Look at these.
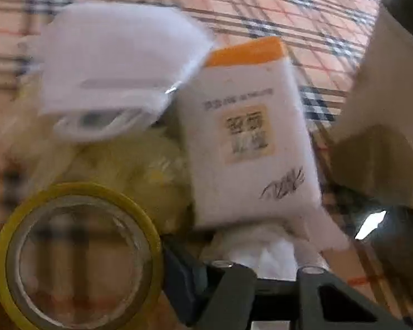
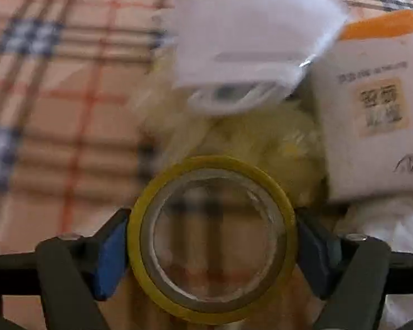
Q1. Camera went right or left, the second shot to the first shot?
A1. right

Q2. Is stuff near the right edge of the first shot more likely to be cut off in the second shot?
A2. yes

